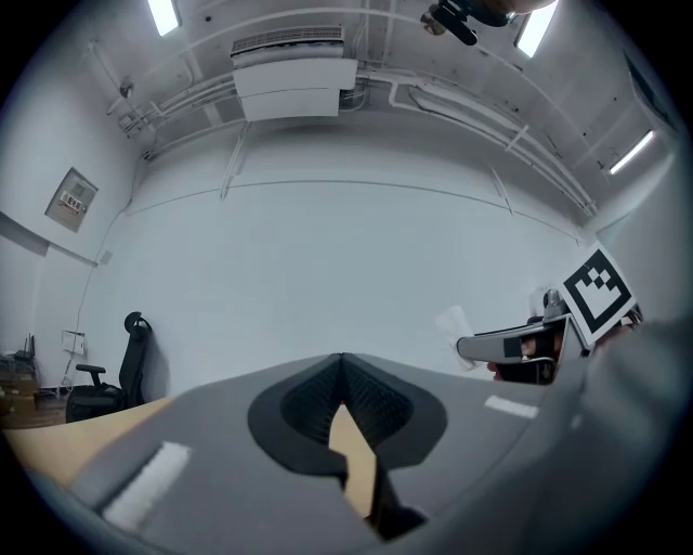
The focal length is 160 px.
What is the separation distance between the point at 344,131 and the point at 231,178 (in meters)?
1.240

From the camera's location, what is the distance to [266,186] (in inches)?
43.07

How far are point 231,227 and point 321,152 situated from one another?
1.027 meters

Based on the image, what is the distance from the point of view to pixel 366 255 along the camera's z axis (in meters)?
0.976

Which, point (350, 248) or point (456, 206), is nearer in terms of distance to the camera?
point (350, 248)

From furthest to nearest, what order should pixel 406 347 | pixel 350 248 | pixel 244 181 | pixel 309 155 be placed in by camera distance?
pixel 309 155 > pixel 244 181 > pixel 350 248 > pixel 406 347

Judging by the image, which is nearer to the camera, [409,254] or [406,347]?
[406,347]

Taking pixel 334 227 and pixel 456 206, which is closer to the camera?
pixel 334 227

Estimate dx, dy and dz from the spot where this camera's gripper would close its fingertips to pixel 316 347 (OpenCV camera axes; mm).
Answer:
(-153, 327, 701)

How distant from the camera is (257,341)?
79.7cm

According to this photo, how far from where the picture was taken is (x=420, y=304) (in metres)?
0.910

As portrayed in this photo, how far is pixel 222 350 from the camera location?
2.504 feet

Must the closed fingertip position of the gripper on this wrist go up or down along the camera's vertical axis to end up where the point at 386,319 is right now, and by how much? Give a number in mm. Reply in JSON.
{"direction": "down", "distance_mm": 192}

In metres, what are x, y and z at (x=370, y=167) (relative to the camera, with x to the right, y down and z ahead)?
(0.228, -0.928, 1.250)

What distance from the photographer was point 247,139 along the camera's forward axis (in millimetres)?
1336

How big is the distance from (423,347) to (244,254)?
1.222m

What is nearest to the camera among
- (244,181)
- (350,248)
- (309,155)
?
(350,248)

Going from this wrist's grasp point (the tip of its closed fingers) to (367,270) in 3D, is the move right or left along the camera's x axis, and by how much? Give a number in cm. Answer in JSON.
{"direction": "right", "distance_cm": 12.8}

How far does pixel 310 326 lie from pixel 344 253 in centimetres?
46.7

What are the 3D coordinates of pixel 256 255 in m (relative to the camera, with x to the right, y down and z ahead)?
(-0.546, -0.123, 0.936)

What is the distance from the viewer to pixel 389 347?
830mm

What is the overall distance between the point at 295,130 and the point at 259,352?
2.100 meters

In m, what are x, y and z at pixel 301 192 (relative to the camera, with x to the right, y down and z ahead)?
(-0.310, -0.600, 1.091)

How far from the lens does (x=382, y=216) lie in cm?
106.7

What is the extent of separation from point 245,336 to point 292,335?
0.919 ft

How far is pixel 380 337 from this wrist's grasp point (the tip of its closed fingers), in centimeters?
81.0

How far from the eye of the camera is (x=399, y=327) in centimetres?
86.3
